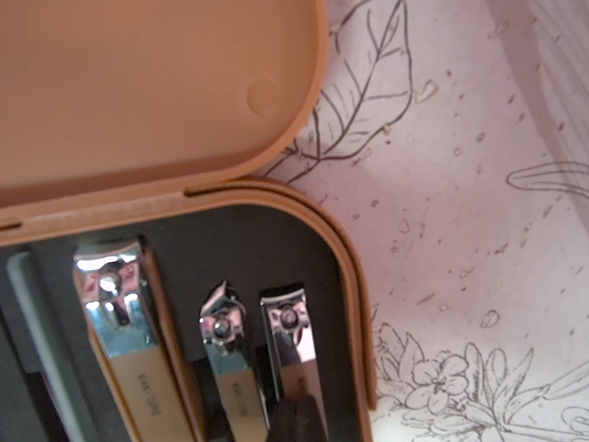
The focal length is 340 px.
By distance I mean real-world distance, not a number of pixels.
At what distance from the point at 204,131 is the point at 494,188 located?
8.3 centimetres

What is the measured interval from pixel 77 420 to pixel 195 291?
0.046m

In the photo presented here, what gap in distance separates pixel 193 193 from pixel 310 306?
0.040 m

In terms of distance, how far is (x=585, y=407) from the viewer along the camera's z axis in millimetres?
121

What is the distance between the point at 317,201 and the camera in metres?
0.097

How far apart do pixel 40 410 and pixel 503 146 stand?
144 millimetres

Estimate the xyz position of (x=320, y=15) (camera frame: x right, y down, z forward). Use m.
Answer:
(0.006, -0.044, 0.078)

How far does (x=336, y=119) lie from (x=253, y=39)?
0.028 meters

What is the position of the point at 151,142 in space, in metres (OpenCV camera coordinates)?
(-0.034, -0.017, 0.080)

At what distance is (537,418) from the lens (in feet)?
0.396

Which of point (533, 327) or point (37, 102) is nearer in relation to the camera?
point (37, 102)

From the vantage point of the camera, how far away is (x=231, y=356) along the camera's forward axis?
8.9 centimetres

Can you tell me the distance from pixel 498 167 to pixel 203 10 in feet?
0.290

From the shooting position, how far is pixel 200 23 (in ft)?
0.261

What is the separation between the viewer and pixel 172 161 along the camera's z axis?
81 mm

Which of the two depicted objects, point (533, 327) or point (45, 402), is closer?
point (45, 402)

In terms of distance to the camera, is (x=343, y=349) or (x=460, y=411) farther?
(x=460, y=411)

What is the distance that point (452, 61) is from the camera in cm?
9.1

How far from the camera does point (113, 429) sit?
91 mm

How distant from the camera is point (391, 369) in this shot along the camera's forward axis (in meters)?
0.111

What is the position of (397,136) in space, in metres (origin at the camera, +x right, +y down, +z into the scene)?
(0.028, -0.022, 0.094)
